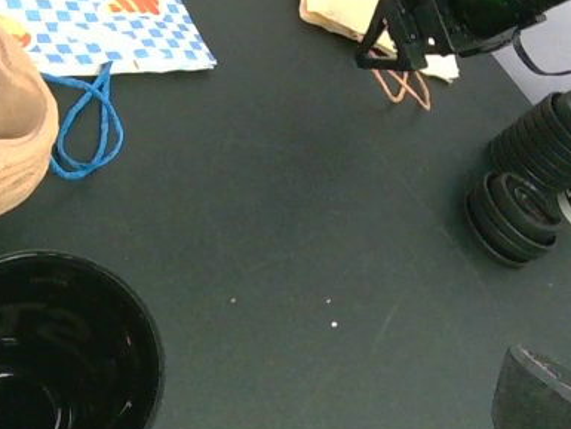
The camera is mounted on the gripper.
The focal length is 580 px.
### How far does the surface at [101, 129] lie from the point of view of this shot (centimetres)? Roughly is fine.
~40 centimetres.

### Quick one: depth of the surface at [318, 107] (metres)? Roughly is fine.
~0.55 metres.

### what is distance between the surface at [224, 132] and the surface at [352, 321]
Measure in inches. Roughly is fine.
~7 inches.

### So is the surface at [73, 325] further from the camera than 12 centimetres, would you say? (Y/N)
Y.

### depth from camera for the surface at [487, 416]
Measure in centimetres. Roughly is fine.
~45 centimetres.

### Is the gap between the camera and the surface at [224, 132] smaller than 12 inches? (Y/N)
N.

